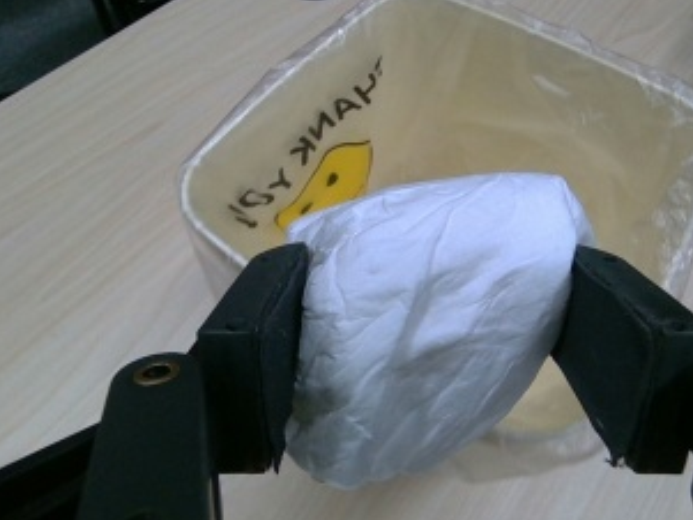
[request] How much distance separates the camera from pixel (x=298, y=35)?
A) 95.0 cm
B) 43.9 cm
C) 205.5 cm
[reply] B
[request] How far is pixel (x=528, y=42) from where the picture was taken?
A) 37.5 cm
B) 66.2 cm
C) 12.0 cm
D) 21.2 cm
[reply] D
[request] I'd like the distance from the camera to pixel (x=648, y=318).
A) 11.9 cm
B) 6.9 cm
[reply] B
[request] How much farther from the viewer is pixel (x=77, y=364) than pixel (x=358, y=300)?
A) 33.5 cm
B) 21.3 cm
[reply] B
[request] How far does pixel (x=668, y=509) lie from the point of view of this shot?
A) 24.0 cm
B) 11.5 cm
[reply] A
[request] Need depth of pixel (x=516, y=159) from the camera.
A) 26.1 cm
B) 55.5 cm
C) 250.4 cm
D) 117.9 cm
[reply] A
